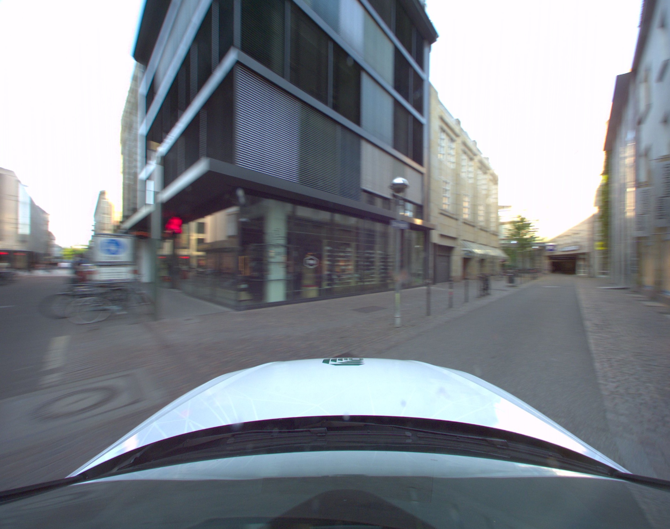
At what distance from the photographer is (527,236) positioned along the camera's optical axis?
114 ft

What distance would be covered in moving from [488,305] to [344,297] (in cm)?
548

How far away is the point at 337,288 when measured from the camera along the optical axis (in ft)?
43.0

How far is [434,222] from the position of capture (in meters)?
18.1

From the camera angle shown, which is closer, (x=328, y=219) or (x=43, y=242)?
(x=328, y=219)

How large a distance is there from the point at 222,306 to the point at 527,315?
9.48 meters

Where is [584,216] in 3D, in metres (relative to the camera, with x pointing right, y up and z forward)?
(32.70, 6.16, 33.57)

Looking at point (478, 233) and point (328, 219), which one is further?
point (478, 233)

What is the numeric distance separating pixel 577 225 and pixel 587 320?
130 feet

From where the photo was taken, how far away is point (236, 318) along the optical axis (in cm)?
662

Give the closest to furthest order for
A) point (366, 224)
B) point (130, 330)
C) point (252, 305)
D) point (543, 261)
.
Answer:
point (130, 330) < point (252, 305) < point (366, 224) < point (543, 261)

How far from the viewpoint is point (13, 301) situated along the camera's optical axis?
10726 mm

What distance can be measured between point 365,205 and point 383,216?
6.26 ft

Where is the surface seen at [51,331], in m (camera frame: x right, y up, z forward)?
(-6.44, -1.50, 5.59)

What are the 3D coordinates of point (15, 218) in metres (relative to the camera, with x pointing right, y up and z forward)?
(-57.41, 7.82, 44.41)

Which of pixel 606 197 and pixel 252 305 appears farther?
pixel 606 197

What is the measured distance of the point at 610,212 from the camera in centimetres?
2370

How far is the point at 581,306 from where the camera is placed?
28.8ft

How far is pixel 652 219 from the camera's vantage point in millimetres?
8527

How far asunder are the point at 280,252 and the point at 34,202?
8895 cm

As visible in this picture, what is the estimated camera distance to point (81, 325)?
607 cm

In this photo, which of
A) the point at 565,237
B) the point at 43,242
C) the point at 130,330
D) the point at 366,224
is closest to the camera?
the point at 130,330

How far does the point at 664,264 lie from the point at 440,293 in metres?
8.88
